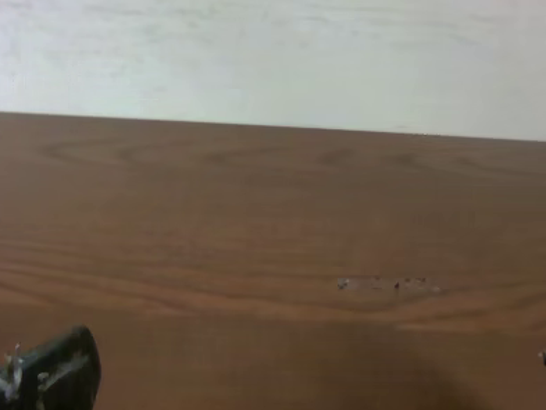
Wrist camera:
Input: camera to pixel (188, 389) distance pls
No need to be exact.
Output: The z-distance from the camera to pixel (188, 389) is 28 centimetres.
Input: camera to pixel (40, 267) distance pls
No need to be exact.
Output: The z-distance from the camera to pixel (40, 267) is 37 centimetres.
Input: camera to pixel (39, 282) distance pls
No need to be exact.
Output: The z-distance from the camera to pixel (39, 282) is 36 centimetres.
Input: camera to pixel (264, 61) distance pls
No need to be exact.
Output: The z-distance from the camera to pixel (264, 61) is 55 centimetres.
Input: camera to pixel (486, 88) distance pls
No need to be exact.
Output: The z-distance from the camera to pixel (486, 88) is 53 centimetres.
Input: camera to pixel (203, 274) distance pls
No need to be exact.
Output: The z-distance from the camera to pixel (203, 274) is 37 centimetres.
